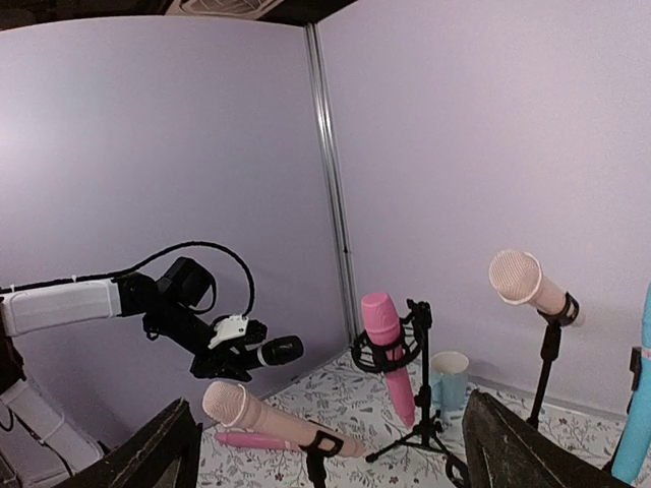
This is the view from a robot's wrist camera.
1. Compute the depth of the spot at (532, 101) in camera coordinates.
51.1 centimeters
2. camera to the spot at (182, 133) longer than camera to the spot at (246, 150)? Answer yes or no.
No
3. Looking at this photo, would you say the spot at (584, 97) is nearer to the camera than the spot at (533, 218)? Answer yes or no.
Yes
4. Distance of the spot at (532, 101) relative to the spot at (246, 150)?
62.3 centimeters
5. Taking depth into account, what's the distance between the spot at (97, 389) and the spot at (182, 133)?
58.8 centimeters
